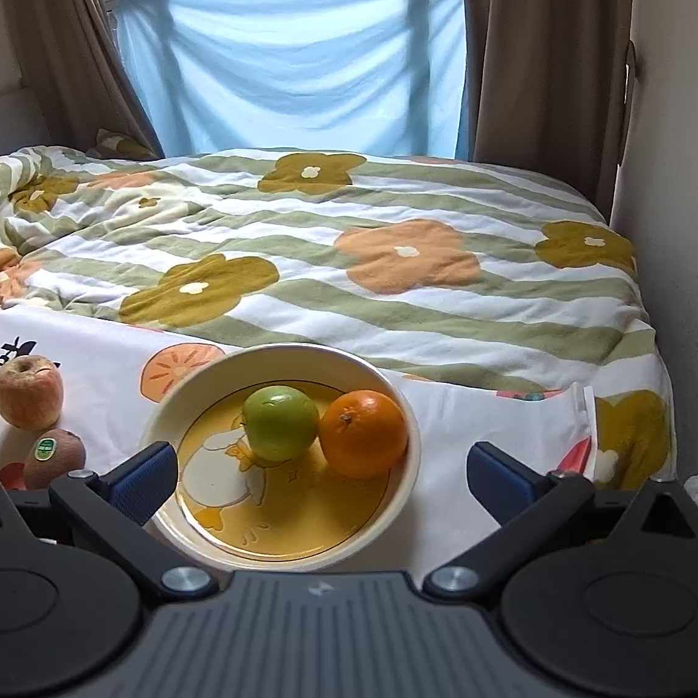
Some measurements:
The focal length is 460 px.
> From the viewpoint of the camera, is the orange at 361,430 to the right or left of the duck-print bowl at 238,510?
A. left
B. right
B.
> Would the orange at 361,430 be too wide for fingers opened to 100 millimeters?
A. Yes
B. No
B.
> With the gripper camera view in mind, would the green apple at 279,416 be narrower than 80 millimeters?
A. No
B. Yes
B.
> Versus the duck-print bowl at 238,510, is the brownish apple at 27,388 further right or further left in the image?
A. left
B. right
A.
